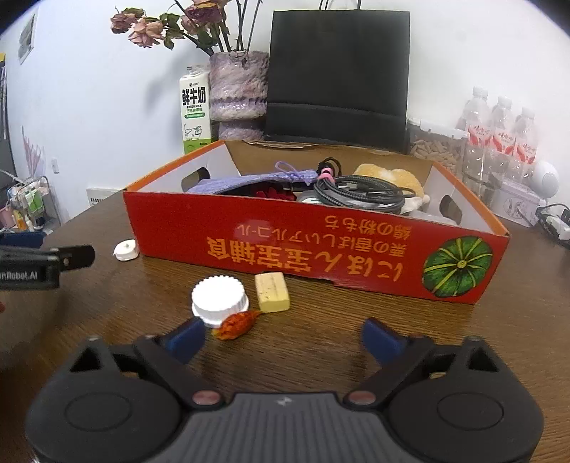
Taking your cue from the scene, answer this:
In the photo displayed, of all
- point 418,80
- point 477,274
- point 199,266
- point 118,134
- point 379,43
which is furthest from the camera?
point 118,134

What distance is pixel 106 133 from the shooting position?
76.9cm

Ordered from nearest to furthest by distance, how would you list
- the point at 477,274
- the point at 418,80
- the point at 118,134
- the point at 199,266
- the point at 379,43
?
the point at 477,274, the point at 199,266, the point at 379,43, the point at 418,80, the point at 118,134

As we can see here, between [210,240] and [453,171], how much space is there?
1.413ft

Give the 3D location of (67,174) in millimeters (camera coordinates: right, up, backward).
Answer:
(-1164, 442, -1003)

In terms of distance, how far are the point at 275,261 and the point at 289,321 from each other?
0.163 ft

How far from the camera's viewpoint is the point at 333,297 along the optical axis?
205mm

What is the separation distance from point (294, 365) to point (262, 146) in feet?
1.095

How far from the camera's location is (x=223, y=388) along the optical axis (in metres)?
0.139

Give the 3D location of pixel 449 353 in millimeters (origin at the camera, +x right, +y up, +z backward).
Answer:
(57, -34, -76)

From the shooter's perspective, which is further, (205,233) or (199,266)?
(199,266)

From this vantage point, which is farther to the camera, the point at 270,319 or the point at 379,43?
the point at 379,43

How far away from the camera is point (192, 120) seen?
1.733 feet

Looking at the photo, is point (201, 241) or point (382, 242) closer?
point (382, 242)

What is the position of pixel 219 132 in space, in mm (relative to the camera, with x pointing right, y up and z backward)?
(-147, 277, -528)

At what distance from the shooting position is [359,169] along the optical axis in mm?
312

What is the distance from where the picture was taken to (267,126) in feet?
1.541

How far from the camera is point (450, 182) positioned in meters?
0.274

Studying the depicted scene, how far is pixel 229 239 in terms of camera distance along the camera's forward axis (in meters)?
0.208

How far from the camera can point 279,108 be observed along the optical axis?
44.3 centimetres

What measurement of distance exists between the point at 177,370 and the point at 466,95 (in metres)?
0.634

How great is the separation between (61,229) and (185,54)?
0.562 meters

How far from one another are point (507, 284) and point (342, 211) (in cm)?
21.9
